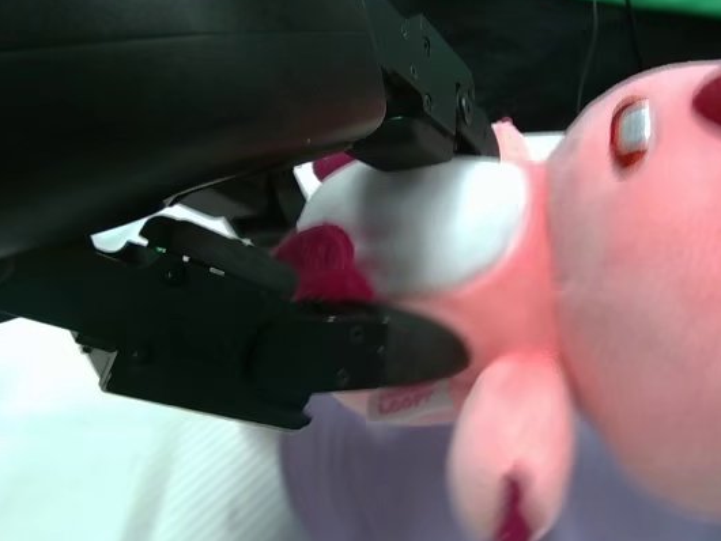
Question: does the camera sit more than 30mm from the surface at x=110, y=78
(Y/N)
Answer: Y

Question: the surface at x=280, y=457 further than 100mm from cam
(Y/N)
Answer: Y

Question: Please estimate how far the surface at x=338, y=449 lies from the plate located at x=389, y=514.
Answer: 38mm

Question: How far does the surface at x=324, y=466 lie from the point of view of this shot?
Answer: 230mm

